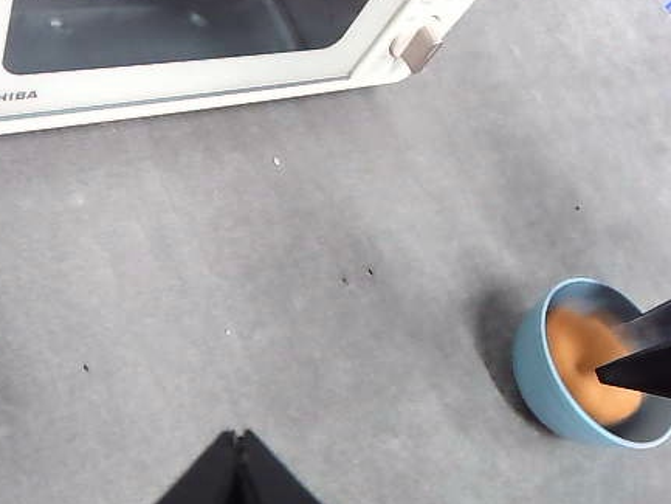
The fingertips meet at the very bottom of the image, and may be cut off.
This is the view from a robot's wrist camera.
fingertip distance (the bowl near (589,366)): 16.2in.
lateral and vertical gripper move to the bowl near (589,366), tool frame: Right 9.1in and down 4.9in.
